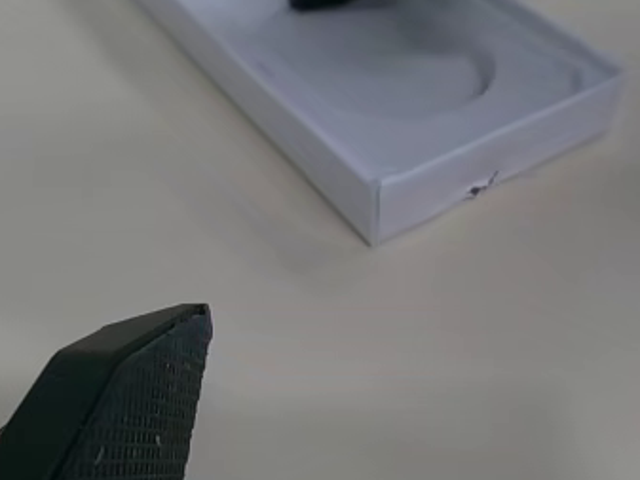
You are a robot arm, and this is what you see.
What's the depth to the surface at (x=477, y=88)? 221 mm, roughly.
What's the depth to the surface at (x=359, y=4)? 256 mm, roughly.
What's the depth to the surface at (x=348, y=279)? 177 mm, roughly.
